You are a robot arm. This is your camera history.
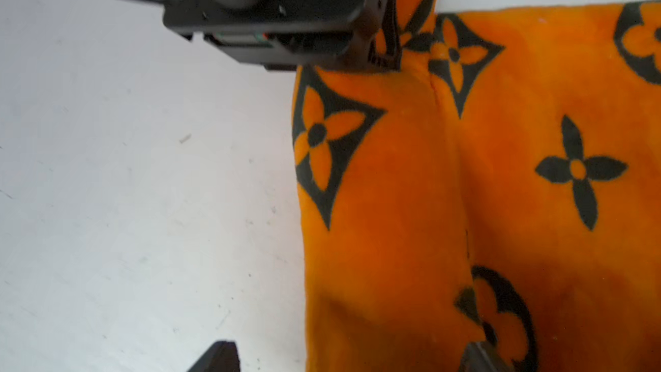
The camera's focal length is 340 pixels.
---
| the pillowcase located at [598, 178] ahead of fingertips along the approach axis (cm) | 11 |
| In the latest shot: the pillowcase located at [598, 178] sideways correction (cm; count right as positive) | +14 |
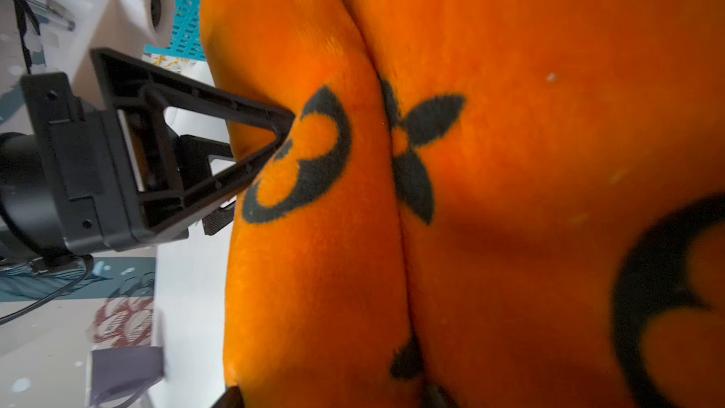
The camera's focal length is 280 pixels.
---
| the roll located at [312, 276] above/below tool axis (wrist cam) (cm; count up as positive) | +4 |
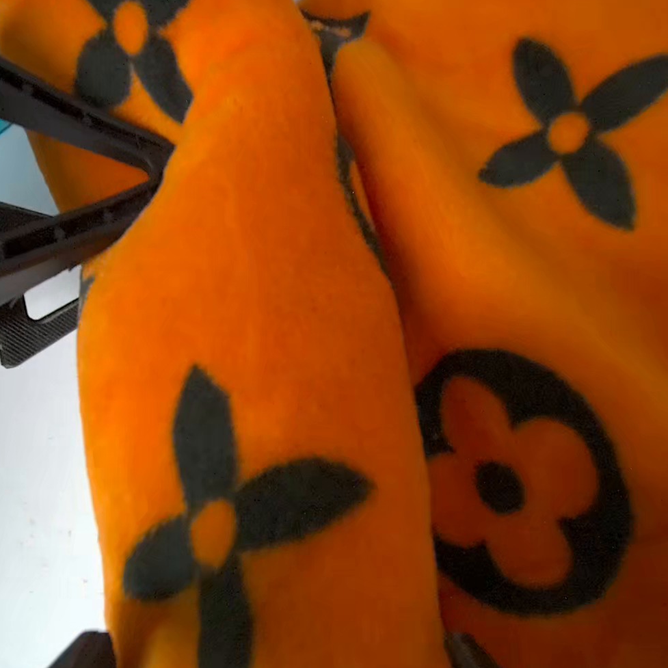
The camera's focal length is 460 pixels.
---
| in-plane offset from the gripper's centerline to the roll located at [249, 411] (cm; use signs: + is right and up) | [+0, +4] |
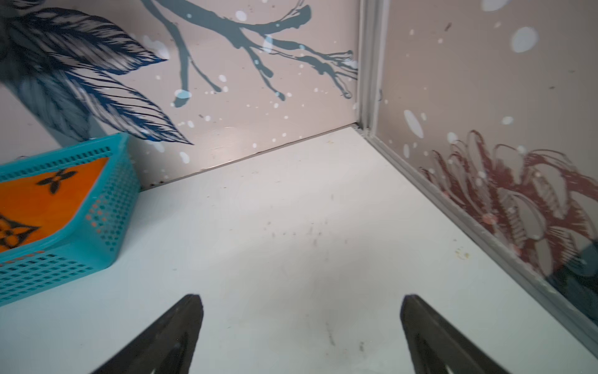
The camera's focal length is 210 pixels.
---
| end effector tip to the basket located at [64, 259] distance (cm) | 37 |
